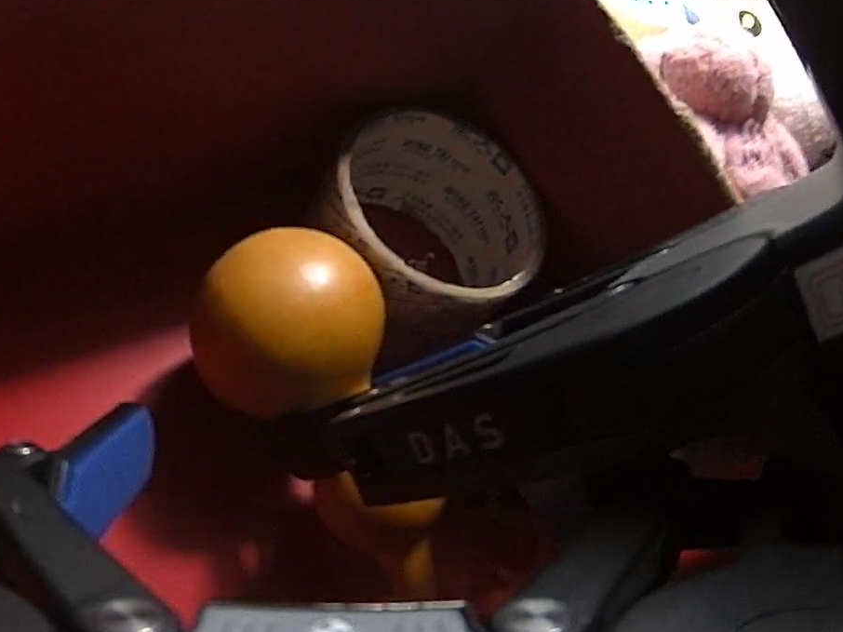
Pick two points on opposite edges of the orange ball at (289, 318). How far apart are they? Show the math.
Real size ≈ 5.5 cm
Edges: (191, 343), (381, 295)
Apparent size = √((381 - 191)² + (343 - 295)²) = 196 px
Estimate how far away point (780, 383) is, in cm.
8.7
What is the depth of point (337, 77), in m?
0.220
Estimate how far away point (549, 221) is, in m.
0.247
